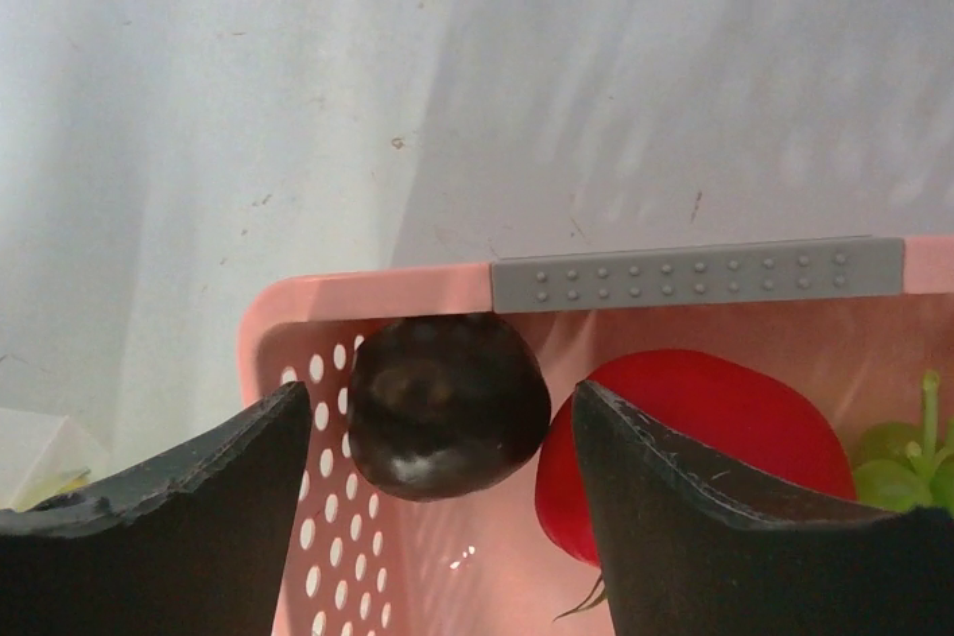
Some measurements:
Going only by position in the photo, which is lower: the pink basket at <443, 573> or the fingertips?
In the photo, the pink basket at <443, 573> appears lower than the fingertips.
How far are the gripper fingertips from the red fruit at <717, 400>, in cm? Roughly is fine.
The red fruit at <717, 400> lies roughly 7cm from the fingertips.
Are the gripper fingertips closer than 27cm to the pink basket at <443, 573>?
yes
